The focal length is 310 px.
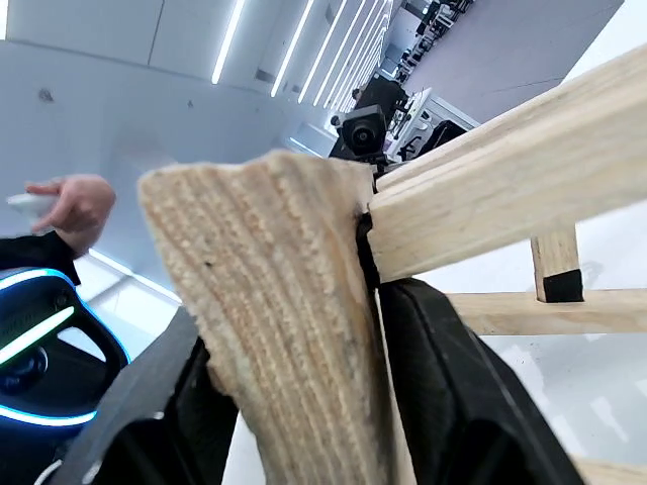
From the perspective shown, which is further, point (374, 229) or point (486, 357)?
point (374, 229)

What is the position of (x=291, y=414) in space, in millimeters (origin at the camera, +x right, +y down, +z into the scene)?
(-6, 31, 63)

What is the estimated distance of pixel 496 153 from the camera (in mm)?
68

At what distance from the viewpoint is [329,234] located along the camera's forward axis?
0.060 metres

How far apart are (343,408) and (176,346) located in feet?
0.116

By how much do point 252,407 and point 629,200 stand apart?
0.291 ft

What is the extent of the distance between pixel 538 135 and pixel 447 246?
1.14 inches

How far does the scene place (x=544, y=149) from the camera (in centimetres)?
6.4

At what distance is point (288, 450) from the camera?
65 mm

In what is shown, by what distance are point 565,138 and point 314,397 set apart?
0.074 meters

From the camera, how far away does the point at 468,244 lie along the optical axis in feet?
0.241

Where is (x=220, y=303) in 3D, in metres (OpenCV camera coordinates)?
(-0.020, 0.008, 0.061)

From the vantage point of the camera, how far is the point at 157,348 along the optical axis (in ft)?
0.202

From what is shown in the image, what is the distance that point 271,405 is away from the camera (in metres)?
0.063

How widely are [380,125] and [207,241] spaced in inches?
10.97

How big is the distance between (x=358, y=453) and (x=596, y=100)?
0.286 ft

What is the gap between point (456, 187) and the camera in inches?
2.81

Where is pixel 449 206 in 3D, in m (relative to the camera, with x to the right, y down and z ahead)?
(0.031, -0.013, 0.073)

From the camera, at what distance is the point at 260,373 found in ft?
0.203
